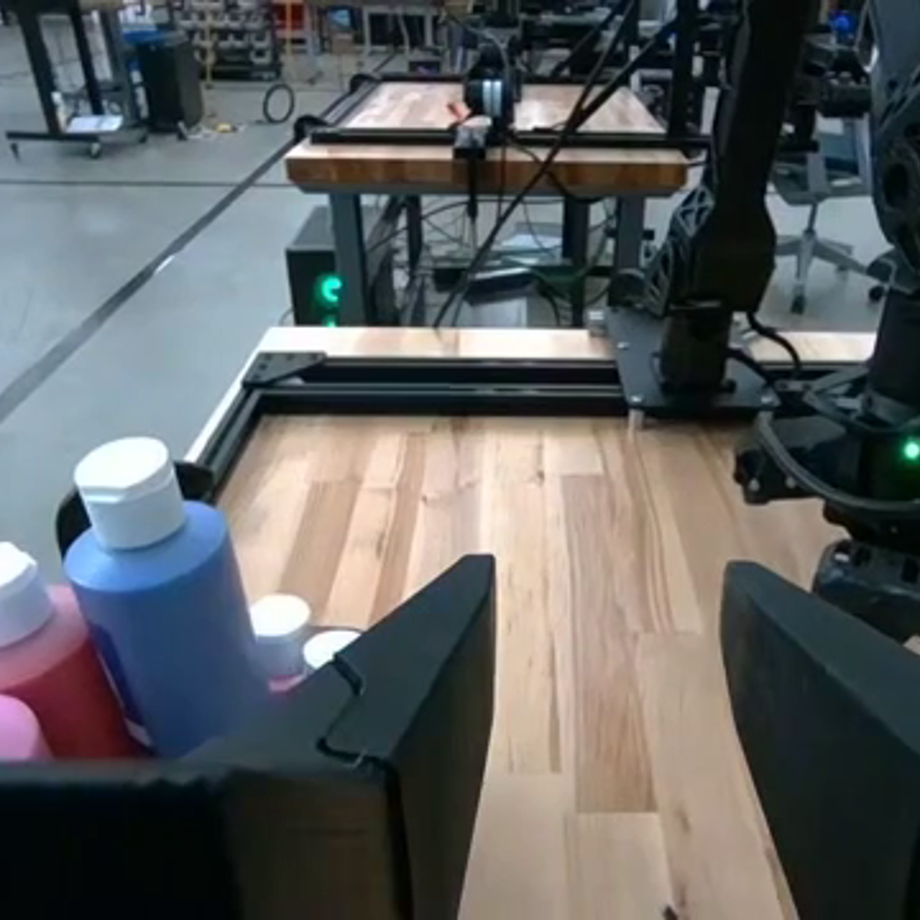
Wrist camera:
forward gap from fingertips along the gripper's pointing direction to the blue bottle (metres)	0.128
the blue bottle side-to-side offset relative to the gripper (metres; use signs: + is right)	-0.127
